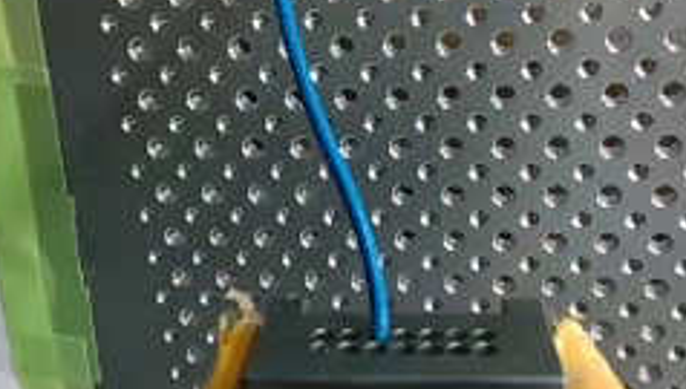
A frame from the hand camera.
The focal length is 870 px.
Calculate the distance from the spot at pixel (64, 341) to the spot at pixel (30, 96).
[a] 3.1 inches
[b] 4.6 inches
b
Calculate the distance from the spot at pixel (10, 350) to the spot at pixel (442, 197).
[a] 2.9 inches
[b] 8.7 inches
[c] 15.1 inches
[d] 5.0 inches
b
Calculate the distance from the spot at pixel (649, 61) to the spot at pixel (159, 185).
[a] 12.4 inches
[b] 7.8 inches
b
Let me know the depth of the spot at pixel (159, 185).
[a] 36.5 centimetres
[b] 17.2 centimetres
a
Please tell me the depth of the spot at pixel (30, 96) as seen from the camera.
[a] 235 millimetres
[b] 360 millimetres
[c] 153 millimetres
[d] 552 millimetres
b
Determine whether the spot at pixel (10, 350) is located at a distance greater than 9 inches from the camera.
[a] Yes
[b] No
a
